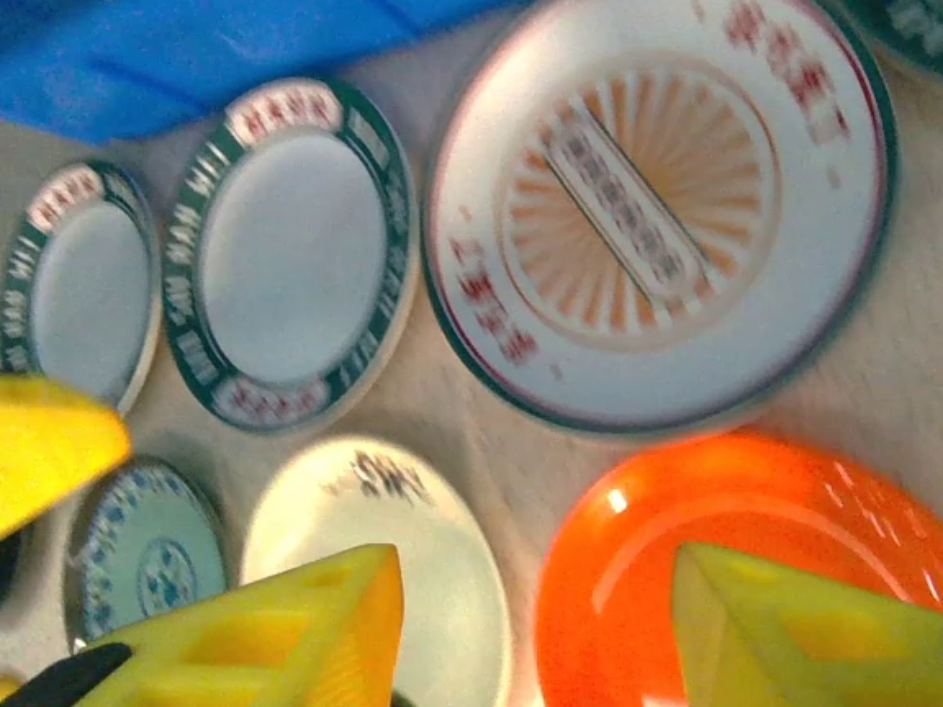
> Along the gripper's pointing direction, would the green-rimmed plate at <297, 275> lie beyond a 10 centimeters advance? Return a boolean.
True
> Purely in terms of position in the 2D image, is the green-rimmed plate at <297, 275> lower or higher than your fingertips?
Higher
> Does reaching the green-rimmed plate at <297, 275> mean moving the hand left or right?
left
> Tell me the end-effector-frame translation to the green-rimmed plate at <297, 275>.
Left: 12.0 centimeters, down: 4.4 centimeters, forward: 24.1 centimeters
